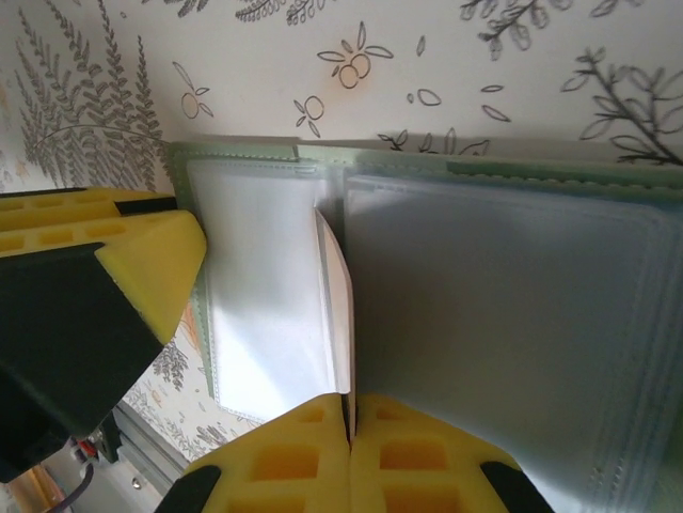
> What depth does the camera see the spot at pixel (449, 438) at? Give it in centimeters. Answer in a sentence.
The spot at pixel (449, 438) appears at a camera distance of 7.0 cm.
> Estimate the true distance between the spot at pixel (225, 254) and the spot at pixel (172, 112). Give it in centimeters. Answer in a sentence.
Measured point to point, the spot at pixel (225, 254) and the spot at pixel (172, 112) are 5.1 cm apart.
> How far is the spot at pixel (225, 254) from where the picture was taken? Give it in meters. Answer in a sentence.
From the viewpoint of this photo, the spot at pixel (225, 254) is 0.143 m away.
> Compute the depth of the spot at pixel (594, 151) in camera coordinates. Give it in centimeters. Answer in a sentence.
Measured from the camera, the spot at pixel (594, 151) is 6.9 cm away.
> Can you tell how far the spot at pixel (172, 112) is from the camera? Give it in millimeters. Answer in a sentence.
In this image, the depth of the spot at pixel (172, 112) is roughly 139 mm.
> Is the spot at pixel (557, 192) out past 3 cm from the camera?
Yes
